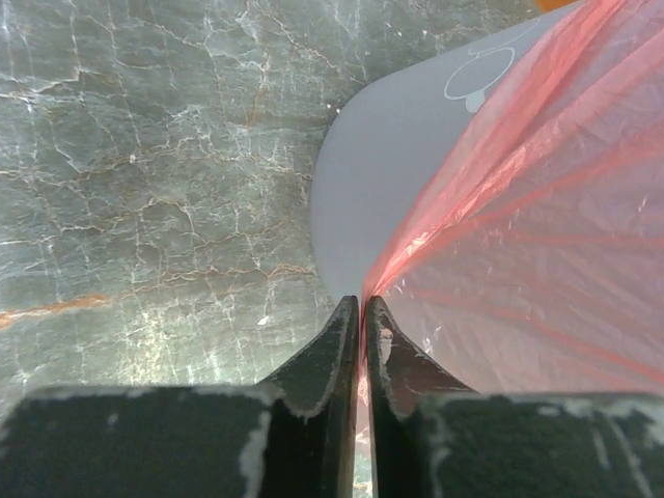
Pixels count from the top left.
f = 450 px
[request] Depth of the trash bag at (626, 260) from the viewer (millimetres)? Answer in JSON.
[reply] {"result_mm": 214}
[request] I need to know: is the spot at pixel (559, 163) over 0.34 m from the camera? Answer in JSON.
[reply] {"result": false}
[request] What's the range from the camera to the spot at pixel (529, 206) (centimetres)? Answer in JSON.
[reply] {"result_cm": 22.8}
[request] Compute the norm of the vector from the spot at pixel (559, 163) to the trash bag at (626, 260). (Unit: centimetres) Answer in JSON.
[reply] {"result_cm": 5.9}
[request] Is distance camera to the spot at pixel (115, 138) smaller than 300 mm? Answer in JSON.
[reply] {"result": true}
